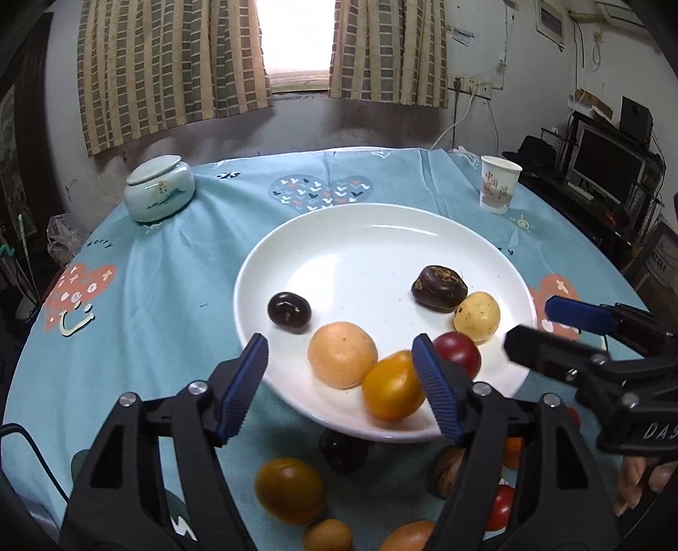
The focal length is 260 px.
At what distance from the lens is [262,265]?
0.228 meters

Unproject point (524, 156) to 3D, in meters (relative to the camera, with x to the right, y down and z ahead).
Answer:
(0.858, -0.519, 0.896)

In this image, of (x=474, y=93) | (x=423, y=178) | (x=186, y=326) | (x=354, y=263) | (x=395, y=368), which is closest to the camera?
(x=395, y=368)

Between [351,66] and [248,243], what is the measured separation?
810mm

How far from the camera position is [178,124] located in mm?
698

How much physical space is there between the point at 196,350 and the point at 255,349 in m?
0.123

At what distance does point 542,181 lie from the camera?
87.3 centimetres

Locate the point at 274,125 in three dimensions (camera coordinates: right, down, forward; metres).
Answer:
(-0.251, -0.562, 0.891)

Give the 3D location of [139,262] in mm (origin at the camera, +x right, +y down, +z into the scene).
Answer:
(-257, -8, 265)

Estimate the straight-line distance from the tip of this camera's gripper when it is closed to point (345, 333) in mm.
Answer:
30

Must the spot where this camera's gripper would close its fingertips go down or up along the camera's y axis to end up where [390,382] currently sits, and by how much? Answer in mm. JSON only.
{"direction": "down", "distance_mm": 25}

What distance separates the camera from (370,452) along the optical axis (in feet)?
0.438

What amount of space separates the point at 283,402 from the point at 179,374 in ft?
0.289

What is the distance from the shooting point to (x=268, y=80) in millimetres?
747

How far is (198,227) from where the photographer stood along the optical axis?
1.072 ft

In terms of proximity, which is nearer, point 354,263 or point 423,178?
point 354,263

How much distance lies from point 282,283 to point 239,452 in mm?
149

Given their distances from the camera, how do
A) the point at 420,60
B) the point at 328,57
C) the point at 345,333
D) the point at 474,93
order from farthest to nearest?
1. the point at 474,93
2. the point at 328,57
3. the point at 420,60
4. the point at 345,333

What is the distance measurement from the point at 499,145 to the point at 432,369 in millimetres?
1393

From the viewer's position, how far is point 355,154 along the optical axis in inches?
20.29

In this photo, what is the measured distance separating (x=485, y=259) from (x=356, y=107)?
909mm

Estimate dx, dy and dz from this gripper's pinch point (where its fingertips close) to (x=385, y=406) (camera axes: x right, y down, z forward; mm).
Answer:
(25, 38, -8)

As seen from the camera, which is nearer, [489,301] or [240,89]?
[489,301]

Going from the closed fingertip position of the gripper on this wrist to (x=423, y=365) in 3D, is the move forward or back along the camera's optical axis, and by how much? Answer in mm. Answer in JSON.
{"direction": "back", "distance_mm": 30}

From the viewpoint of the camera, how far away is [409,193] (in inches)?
15.39

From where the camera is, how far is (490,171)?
333 mm

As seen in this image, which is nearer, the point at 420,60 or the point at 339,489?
the point at 339,489
